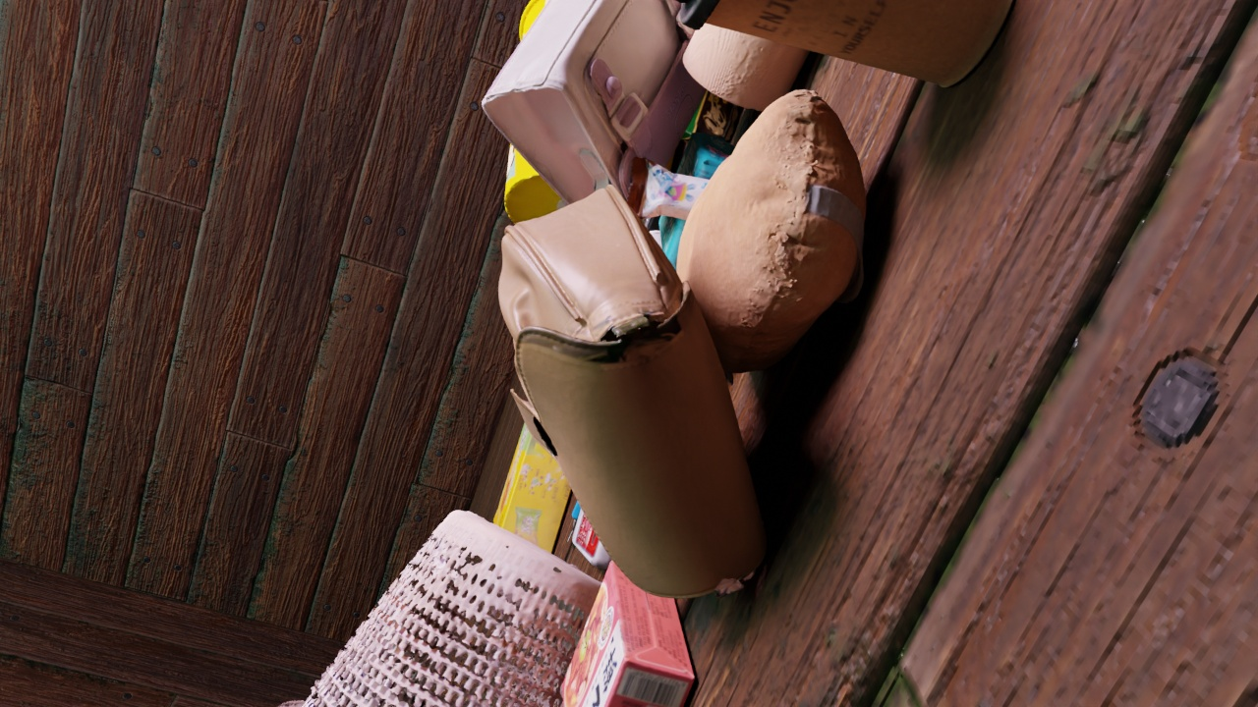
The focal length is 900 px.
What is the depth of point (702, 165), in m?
0.70
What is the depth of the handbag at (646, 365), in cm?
46.1
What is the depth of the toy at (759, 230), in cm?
52.0
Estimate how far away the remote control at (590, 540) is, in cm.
82.7
